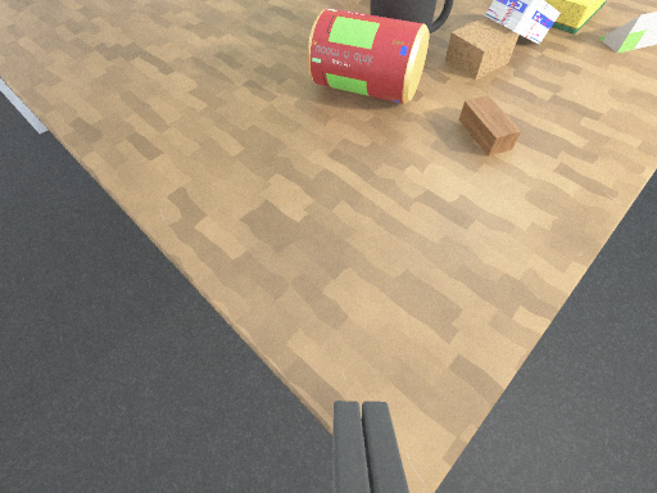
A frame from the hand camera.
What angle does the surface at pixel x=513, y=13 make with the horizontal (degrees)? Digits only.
61
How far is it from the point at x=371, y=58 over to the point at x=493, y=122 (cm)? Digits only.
13.1
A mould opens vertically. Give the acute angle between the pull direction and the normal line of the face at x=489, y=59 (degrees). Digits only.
89
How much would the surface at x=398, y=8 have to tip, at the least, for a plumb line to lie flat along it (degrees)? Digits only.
1
